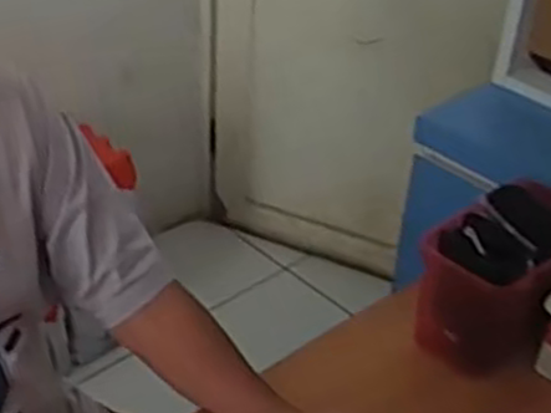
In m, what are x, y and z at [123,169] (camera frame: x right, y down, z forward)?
(-0.303, -0.073, 1.804)

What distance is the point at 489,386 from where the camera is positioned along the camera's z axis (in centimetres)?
104.1

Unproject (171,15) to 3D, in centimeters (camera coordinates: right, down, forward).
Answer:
(-24.7, -44.8, 214.4)

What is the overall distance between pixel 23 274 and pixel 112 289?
0.309ft

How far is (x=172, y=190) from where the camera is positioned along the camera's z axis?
236.1cm

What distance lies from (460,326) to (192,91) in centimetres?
133.2

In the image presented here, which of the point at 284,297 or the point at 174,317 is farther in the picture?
the point at 284,297

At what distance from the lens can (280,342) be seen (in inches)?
92.44

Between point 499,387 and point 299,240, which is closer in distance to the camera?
point 499,387

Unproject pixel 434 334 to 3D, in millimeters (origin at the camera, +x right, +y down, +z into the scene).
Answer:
(174, 141, 1021)

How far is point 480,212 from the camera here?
100.4 centimetres

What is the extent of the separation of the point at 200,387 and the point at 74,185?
24.3 cm

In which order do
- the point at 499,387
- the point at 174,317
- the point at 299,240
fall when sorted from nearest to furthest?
the point at 174,317 < the point at 499,387 < the point at 299,240

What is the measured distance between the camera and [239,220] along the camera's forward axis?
2.301 metres

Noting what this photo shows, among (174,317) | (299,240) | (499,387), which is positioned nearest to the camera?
(174,317)

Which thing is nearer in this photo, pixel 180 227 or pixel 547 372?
pixel 547 372

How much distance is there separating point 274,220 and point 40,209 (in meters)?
1.372

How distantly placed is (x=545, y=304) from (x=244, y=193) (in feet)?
4.485

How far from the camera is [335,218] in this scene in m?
2.399

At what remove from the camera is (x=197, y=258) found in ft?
7.928

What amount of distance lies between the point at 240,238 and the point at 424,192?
1.174 meters

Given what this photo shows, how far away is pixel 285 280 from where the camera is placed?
2.292m

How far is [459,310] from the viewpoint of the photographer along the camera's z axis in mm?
988
